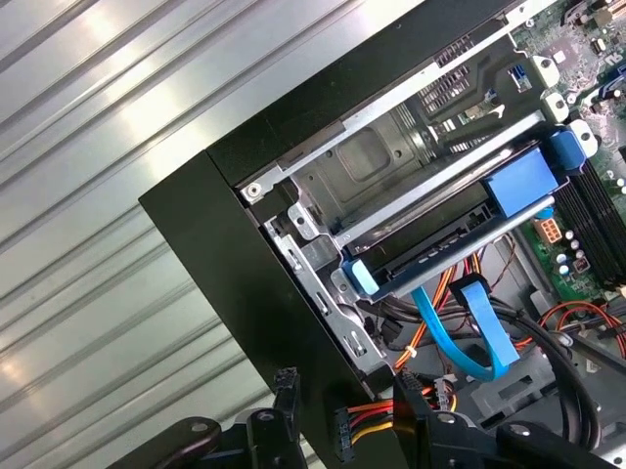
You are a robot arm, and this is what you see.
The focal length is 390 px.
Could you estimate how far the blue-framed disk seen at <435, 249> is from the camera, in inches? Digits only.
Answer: 7.1
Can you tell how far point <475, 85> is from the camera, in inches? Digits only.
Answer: 8.3
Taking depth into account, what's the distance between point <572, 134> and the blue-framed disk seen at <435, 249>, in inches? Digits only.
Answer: 2.9
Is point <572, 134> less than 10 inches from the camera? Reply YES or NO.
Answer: YES
